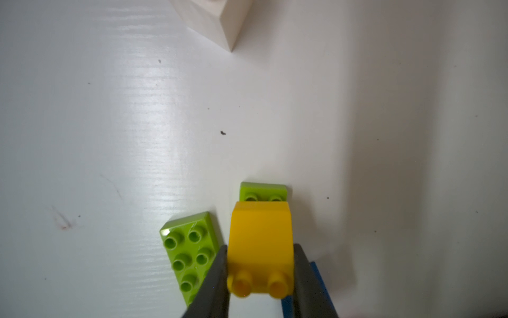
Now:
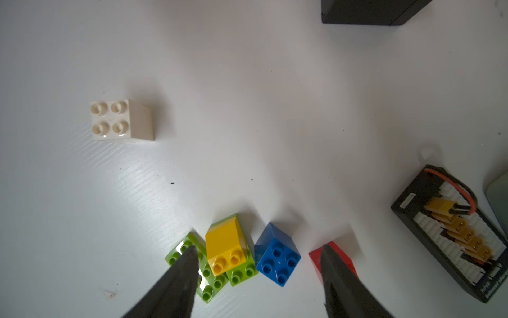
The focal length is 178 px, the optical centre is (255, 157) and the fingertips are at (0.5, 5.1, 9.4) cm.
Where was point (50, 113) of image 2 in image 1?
out of view
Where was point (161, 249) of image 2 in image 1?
[161, 209]
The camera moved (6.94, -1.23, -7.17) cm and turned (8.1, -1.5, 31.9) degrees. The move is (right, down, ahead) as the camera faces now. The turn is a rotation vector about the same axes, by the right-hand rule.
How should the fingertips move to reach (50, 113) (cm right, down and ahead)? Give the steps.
Same point in image 1: out of view, so can't triangulate
Estimated depth ≈ 17.7 cm
Right of the camera ≈ -20.4 cm
Down from the camera ≈ -4.1 cm
From the fingertips = (right, down, depth) - fingertips = (-20.4, -4.1, 17.7) - (0.5, 5.1, 9.4) = (-20.9, -9.2, 8.3) cm
Would the fingertips close on that exact spot? no
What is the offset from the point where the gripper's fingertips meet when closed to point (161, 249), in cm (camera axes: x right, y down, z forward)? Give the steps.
Same point in image 1: (161, 209)
Lens distortion: small
With the camera's turn undone = (161, 209) rotated by (-8.1, 1.5, -31.9) degrees = (211, 280)
Shift in x = 211 - 161 = 50 px
Pixels from centre = 211 - 255 = -44 px
Depth = (focal length · move right - pixels from centre · move ahead) / shift = (178 · 6.94 - (-44) · (-7.17)) / 50 = (1235.32 - 315.48) / 50 = 919.84 / 50 = 18.4 cm
Right of the camera ≈ -9.6 cm
Down from the camera ≈ 8.9 cm
From the fingertips = (right, down, depth) - fingertips = (-9.6, 8.9, 18.4) - (0.5, 5.1, 9.4) = (-10.1, 3.8, 9.0) cm
Would the fingertips close on that exact spot? no
